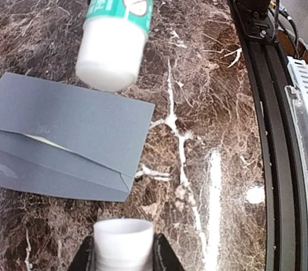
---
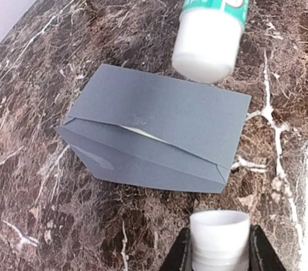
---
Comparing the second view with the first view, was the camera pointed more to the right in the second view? No
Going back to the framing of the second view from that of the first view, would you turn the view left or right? Left
